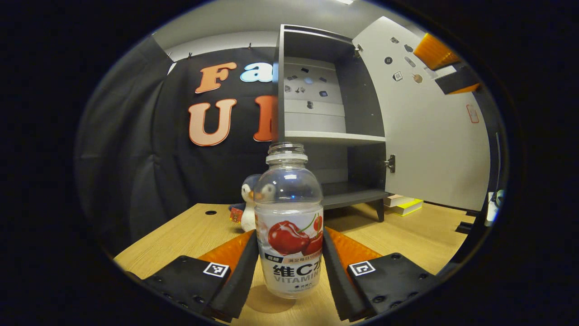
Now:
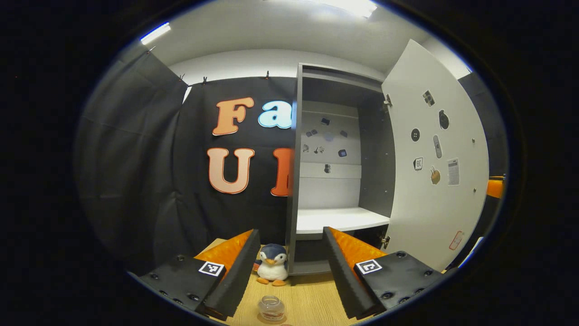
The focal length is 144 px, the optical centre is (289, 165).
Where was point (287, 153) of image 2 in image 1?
[269, 99]
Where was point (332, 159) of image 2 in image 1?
[313, 97]
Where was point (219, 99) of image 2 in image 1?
[203, 66]
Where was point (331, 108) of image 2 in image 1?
[309, 62]
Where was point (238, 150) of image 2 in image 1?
[220, 101]
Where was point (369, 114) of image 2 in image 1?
[344, 63]
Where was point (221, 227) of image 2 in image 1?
[201, 188]
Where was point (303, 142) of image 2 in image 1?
[285, 83]
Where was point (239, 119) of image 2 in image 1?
[222, 78]
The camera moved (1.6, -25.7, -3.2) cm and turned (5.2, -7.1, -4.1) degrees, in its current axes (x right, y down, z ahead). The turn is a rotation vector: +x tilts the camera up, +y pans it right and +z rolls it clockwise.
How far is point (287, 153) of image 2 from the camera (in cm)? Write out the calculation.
Match in image 1: (269, 99)
Lens distortion: too large to triangulate
Estimated depth ≈ 76.9 cm
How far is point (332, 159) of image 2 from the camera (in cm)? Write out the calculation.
Match in image 1: (313, 97)
Lens distortion: too large to triangulate
Estimated depth ≈ 66.6 cm
